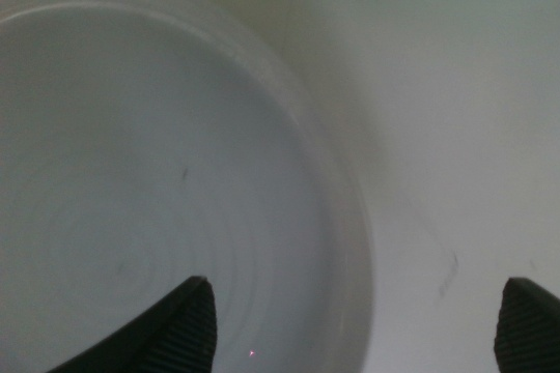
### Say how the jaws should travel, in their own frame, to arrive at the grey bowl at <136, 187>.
Getting the fingertips onto the grey bowl at <136, 187> requires moving 72 mm left, 17 mm up and 48 mm forward.

